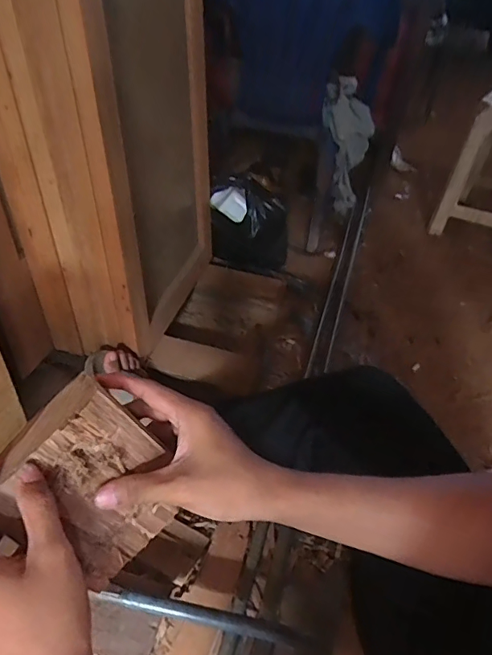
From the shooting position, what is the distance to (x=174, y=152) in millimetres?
1199

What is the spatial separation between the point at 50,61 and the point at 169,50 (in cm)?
48.0

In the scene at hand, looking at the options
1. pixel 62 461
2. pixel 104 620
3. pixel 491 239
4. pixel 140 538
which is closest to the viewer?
pixel 62 461

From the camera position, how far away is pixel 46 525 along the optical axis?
294 millimetres

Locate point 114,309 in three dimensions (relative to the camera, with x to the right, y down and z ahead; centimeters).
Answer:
(-26.8, -3.6, 95.2)

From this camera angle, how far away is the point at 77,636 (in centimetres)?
27.3

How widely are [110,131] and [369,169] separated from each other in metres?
1.396

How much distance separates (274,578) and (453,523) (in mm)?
472

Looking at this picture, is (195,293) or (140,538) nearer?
(140,538)

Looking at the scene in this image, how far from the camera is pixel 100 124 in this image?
29.25 inches

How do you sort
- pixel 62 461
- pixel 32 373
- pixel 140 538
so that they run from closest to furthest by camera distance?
pixel 62 461 < pixel 140 538 < pixel 32 373

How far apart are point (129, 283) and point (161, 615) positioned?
0.567 metres

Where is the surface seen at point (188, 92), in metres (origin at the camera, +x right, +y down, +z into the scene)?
(-0.145, -0.588, 1.192)

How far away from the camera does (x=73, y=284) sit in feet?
3.054

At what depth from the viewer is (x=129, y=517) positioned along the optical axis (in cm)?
36.3

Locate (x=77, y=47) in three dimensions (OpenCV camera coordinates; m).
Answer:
(-0.240, -0.398, 0.675)

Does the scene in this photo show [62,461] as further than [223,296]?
No

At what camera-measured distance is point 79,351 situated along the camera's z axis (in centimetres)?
104.5

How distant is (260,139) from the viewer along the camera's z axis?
166.8cm

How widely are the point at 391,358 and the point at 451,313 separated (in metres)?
0.352

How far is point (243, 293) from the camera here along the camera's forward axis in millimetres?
1325

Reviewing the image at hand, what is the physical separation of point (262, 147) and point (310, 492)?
155.3 centimetres

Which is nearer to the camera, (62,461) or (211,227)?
(62,461)
